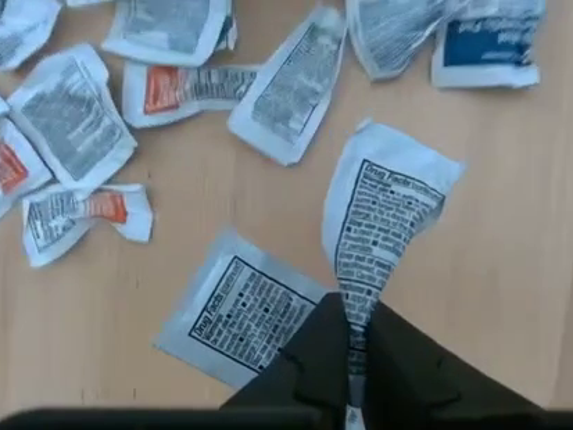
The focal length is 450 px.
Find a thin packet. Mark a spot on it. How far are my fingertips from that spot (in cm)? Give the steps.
Where the fingertips would meet: pixel (346, 325), depth: about 10.9 cm
Thin packet: pixel (278, 115), depth: about 17.8 cm
Ahead = object depth - fingertip depth = 17.8 - 10.9 = 6.9 cm
Right of the fingertips: about -2.0 cm
Down from the fingertips: about -7.1 cm
Straight-line distance = sqrt(ahead^2 + right^2 + down^2) = sqrt(6.9^2 + (-2.0)^2 + (-7.1)^2) = 10.1 cm
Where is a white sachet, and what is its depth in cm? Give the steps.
Position in the image: (64, 115)
Opposite edges: (37, 63), (118, 170)
Size in pixels = sqrt((118 - 37)^2 + (170 - 63)^2) = 134 px
Actual size: about 5.6 cm
Depth = focal length * actual size / size in pixels = 450 * 5.6 / 134 = 18.8 cm
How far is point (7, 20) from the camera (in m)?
0.18
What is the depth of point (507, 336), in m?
0.18
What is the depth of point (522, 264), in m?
0.18
